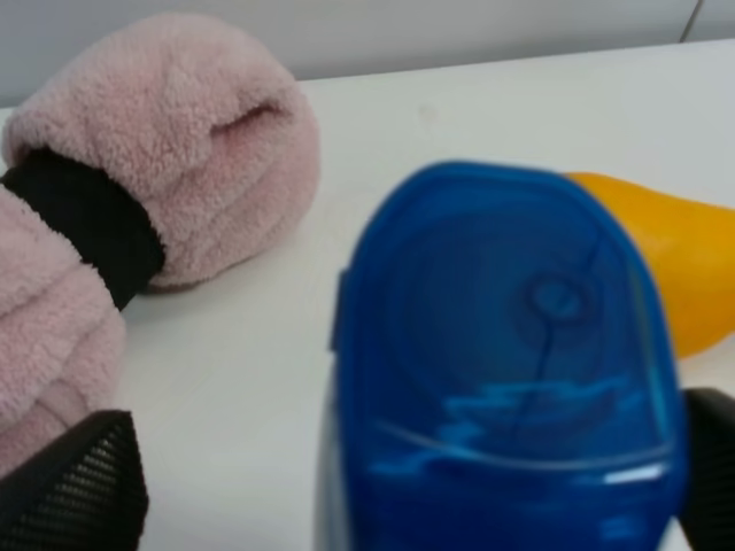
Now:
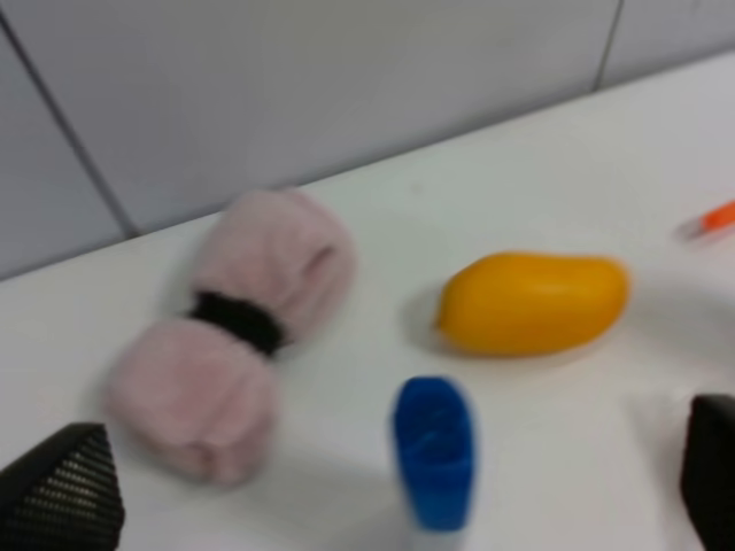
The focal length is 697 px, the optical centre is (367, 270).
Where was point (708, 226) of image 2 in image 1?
out of view
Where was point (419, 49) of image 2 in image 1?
out of view
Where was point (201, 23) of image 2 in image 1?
out of view
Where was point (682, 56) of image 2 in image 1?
out of view
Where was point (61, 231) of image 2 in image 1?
out of view
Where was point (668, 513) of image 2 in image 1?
out of view
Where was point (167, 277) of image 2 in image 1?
out of view
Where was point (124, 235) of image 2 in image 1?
out of view
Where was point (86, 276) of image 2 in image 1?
out of view
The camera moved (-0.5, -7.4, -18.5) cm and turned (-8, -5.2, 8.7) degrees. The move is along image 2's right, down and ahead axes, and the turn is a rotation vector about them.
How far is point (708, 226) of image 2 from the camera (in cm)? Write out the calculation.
In image 1: out of view, so can't triangulate
Depth: about 48.4 cm
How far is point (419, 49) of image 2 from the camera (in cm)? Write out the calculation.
In image 1: out of view, so can't triangulate
Depth: about 51.4 cm
